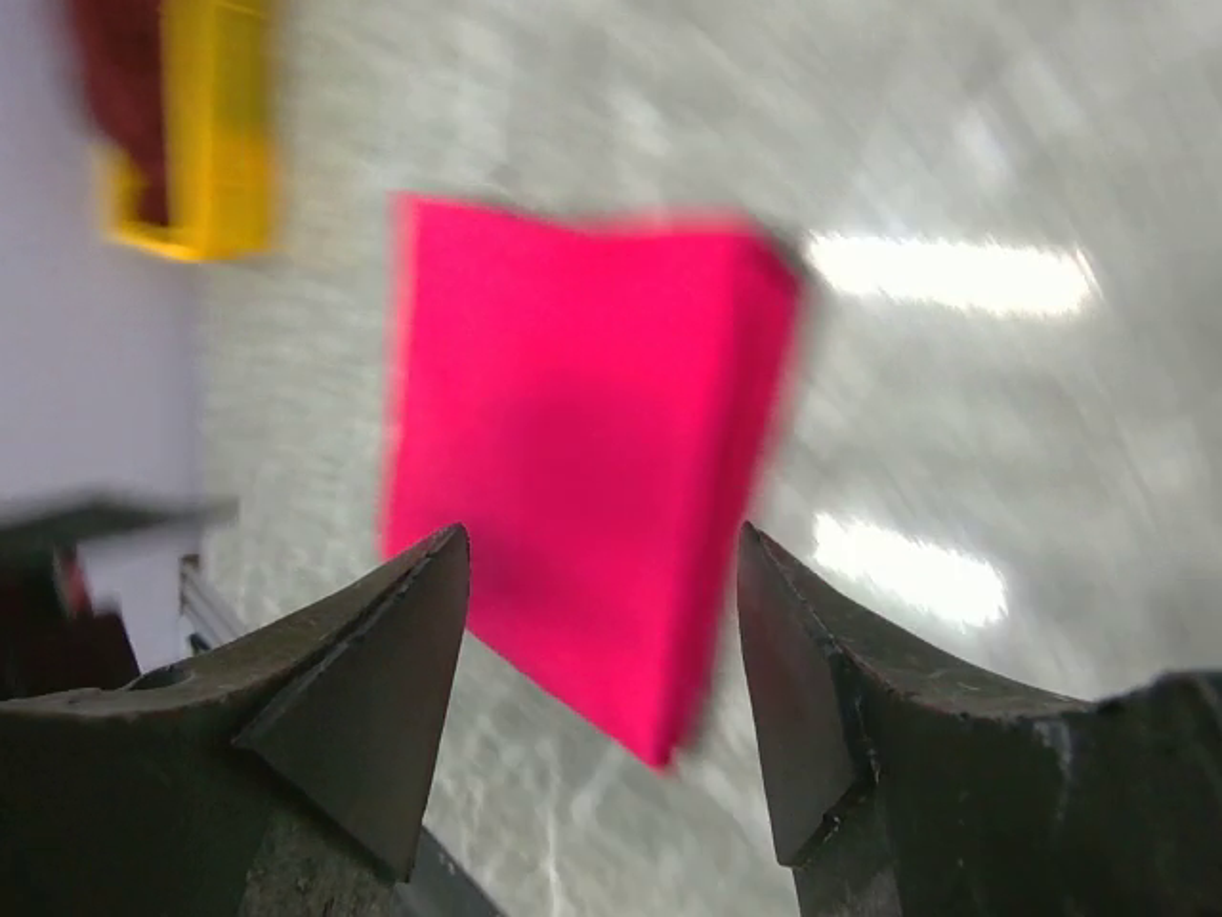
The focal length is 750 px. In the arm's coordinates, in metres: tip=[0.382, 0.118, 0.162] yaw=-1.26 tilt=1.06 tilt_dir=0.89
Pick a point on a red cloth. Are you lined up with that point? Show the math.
Red cloth: at (592, 383)
Spot straight below the gripper: (920, 492)
Offset right in the image ≈ -0.131 m
Offset up in the image ≈ 0.039 m
Image right, in the arm's axes = (cos(yaw), sin(yaw)) = (cos(-1.26), sin(-1.26)) = (0.306, -0.952)
Image up, in the arm's axes = (-sin(yaw), cos(yaw)) = (0.952, 0.306)
Move = offset right * image right + offset up * image up = -0.131 * (0.306, -0.952) + 0.039 * (0.952, 0.306) = (-0.003, 0.137) m
New position = tip + move = (0.382, 0.118) + (-0.003, 0.137) = (0.379, 0.255) m
Length of the move = sqrt((-0.003)^2 + 0.137^2) = 0.137 m
Lined up (within 0.02 m)? 0.137 >= 0.02, so no
